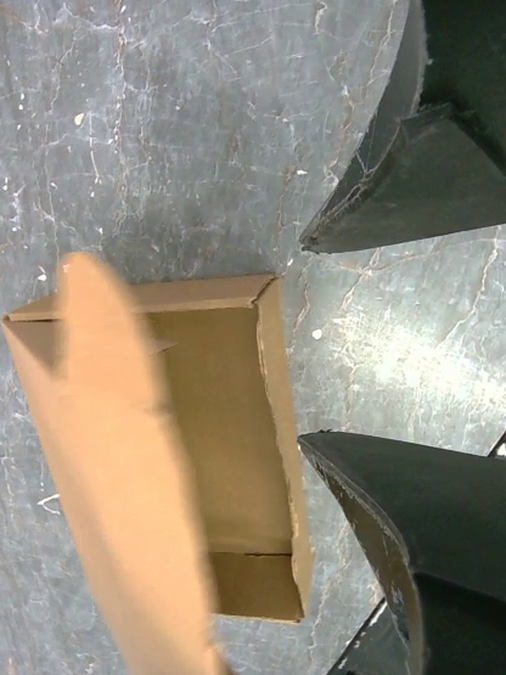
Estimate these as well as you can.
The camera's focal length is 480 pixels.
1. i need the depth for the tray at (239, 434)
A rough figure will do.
around 39 cm
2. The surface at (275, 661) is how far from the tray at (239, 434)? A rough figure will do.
around 26 cm
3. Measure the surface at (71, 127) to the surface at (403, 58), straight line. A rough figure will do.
around 32 cm
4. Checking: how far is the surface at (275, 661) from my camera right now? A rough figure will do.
around 47 cm
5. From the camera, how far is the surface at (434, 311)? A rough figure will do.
around 32 cm
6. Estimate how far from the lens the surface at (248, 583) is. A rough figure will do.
around 40 cm
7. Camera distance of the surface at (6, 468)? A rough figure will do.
around 47 cm
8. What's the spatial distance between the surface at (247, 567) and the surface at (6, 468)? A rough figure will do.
around 26 cm
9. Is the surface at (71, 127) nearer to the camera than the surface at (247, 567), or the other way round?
the surface at (71, 127)
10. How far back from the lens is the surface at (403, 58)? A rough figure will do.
around 7 cm
